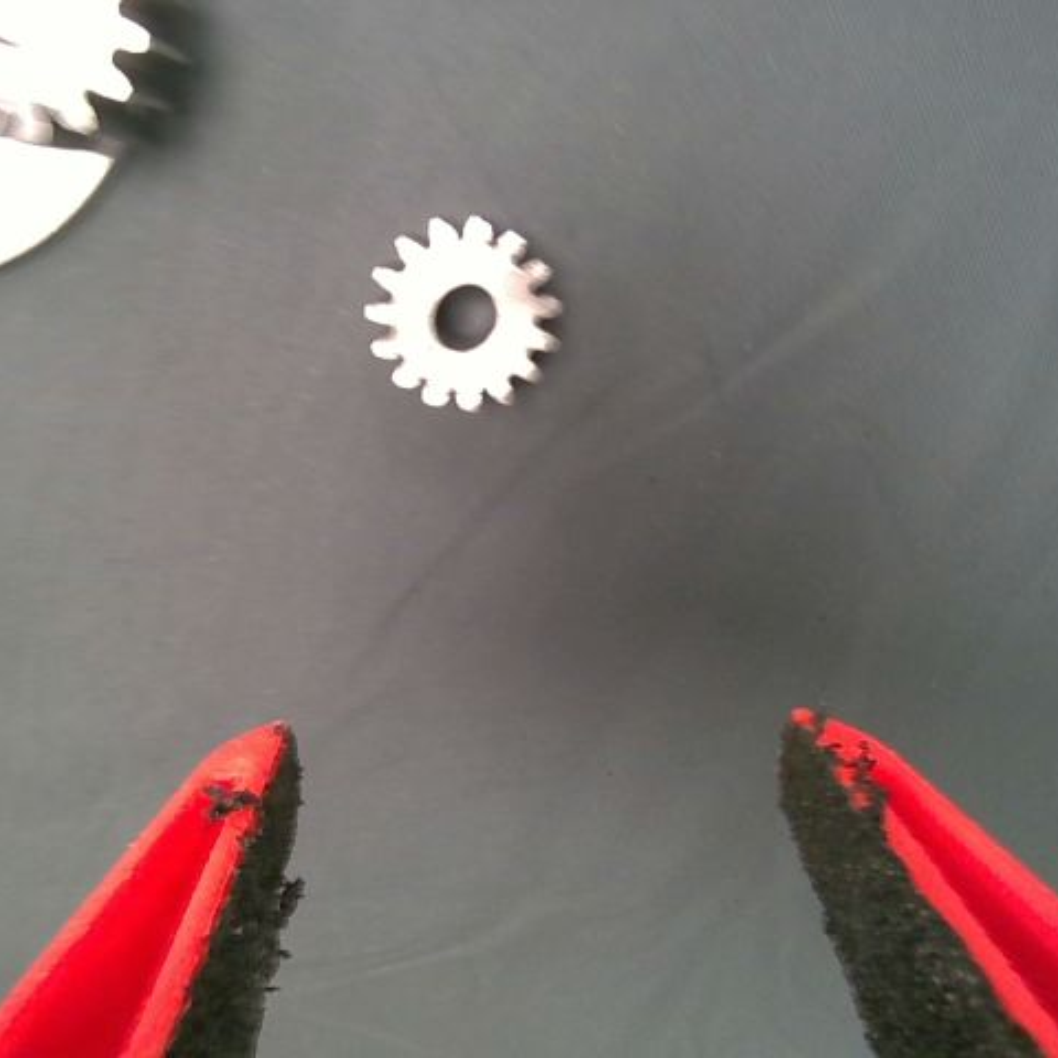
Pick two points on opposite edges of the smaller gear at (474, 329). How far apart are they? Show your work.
Real size ~ 4.0 cm
Edge pixels: (400, 241), (517, 379)
Size in pixels = sqrt((517 - 400)**2 + (379 - 241)**2) = 181 px
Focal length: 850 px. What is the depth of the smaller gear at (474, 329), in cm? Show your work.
Distance = focal length * real size / size in pixels = 850 * 4.0 / 181 = 18.8 cm
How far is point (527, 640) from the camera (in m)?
0.24
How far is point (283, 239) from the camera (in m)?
0.20
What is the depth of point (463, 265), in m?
0.18
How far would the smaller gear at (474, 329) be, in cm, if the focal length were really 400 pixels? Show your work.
Distance = focal length * real size / size in pixels = 400 * 4.0 / 181 = 8.8 cm
